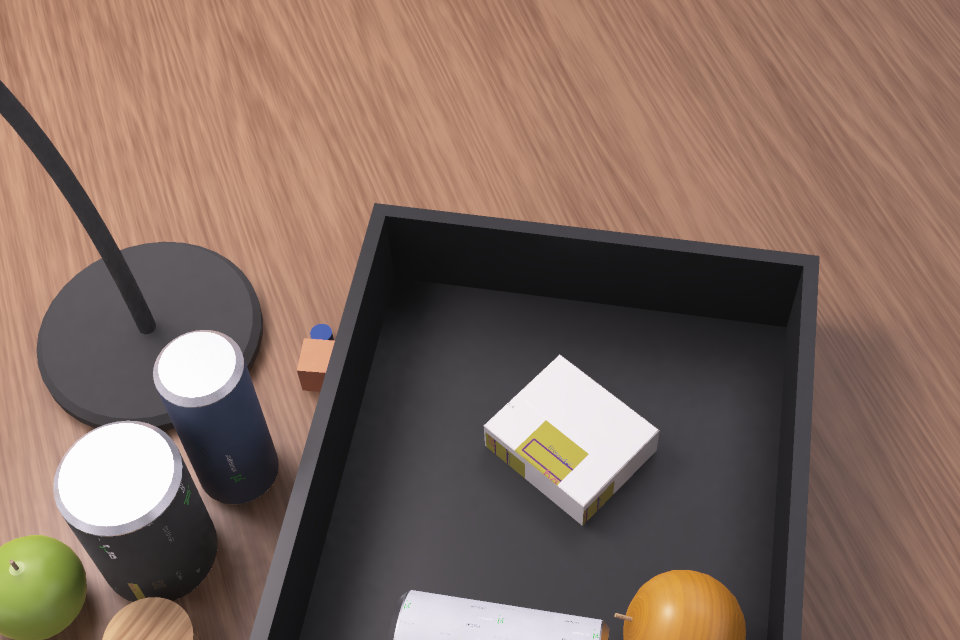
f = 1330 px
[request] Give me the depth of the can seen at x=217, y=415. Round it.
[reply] Roughly 77cm
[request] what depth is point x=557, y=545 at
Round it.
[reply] Roughly 84cm
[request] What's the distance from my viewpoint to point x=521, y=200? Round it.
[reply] Roughly 100cm
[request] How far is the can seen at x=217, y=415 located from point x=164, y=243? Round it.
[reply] Roughly 24cm
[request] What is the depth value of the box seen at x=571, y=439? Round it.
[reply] Roughly 85cm
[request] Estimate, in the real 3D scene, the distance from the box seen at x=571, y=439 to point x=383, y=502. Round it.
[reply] Roughly 13cm
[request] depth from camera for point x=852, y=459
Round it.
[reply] Roughly 87cm
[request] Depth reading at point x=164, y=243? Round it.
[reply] Roughly 97cm
